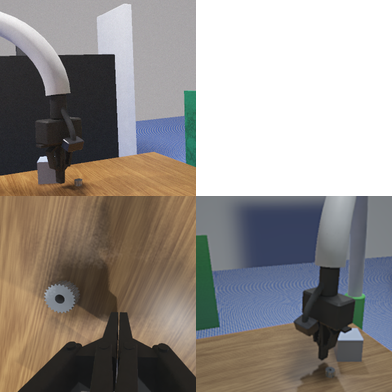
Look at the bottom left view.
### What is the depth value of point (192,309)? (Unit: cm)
approximately 10.6 centimetres

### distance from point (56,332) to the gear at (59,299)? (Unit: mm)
approximately 36 millimetres

